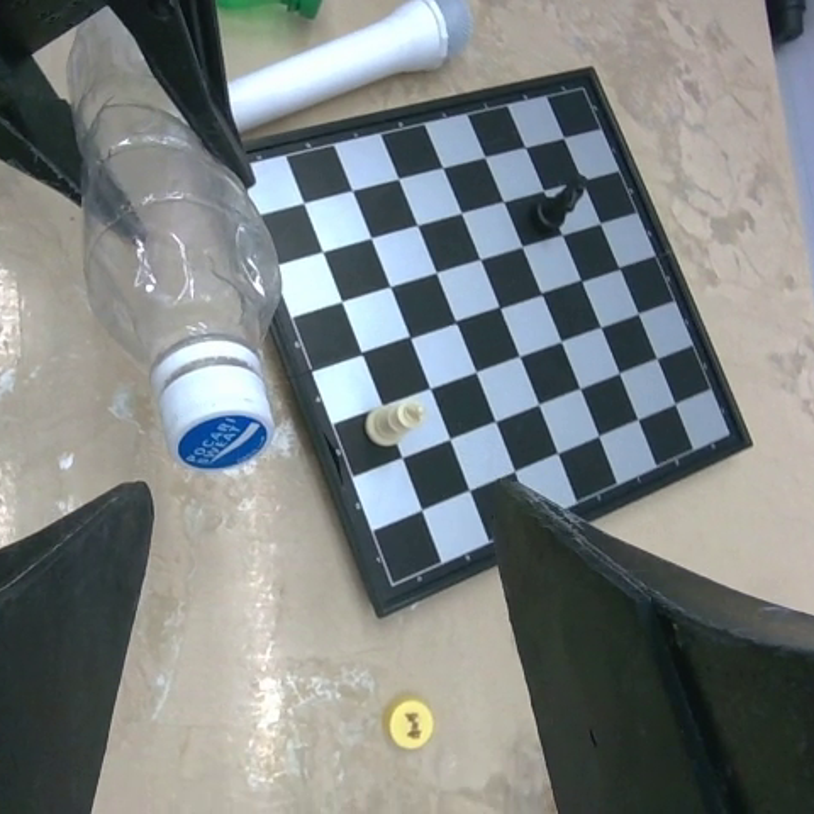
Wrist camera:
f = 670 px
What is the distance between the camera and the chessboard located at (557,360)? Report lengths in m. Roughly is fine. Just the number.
0.46
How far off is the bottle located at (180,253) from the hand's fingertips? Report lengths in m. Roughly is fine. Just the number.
0.09
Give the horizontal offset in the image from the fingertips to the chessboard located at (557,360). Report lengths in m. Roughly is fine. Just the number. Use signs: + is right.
+0.16
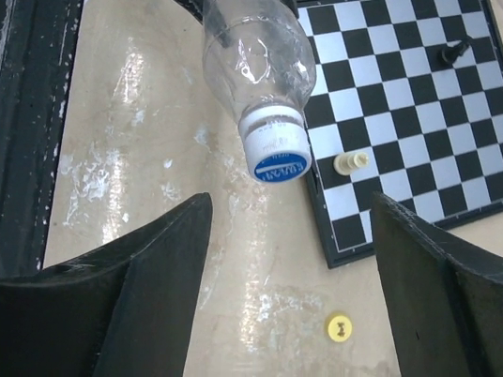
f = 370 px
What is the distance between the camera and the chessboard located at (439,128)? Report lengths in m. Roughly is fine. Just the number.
0.46
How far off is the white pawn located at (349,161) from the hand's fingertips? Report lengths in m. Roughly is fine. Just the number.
0.24
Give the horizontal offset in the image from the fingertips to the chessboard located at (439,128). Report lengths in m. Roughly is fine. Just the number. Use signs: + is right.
+0.18
